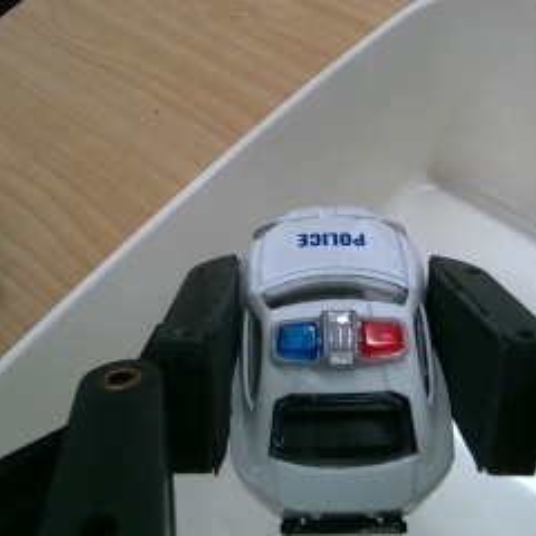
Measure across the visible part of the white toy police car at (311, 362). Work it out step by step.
Real size ≈ 3.6 cm
Endpoints: (240, 362), (436, 362)
Size in the image = 436 - 240 = 196 px
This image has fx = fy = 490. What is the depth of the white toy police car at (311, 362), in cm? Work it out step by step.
Distance = focal length * real size / size in the image = 490 * 3.6 / 196 = 9.0 cm
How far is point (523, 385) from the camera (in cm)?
7.2
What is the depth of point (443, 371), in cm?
9.1
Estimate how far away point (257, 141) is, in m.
0.14
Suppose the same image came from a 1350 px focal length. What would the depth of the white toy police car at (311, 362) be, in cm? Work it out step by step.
Distance = focal length * real size / size in the image = 1350 * 3.6 / 196 = 24.8 cm
